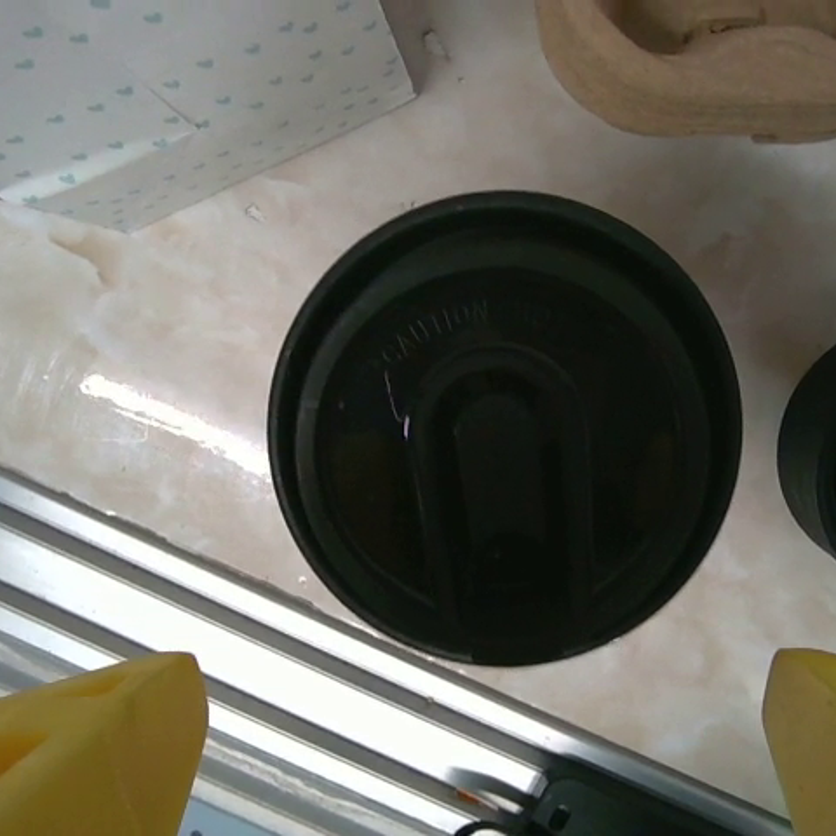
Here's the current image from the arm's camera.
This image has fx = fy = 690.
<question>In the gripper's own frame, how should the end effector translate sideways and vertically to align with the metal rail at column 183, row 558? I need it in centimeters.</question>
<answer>In the tool frame, pointing the fingers straight at the metal rail at column 183, row 558 calls for a shift of 10.9 centimeters to the left and 8.1 centimeters down.</answer>
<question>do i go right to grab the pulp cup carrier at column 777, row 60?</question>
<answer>Yes</answer>
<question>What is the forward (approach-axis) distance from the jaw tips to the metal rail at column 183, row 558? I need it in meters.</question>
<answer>Approx. 0.137 meters.</answer>
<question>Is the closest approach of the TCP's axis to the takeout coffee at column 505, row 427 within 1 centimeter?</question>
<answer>No</answer>
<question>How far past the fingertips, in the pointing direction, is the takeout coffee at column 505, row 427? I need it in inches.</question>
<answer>Approx. 1.3 inches.</answer>
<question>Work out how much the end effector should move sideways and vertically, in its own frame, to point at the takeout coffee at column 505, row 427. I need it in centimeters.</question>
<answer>Shift 0.4 centimeters to the right and 2.3 centimeters up.</answer>
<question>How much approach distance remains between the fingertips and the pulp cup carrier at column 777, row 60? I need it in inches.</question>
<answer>3.6 inches ahead.</answer>
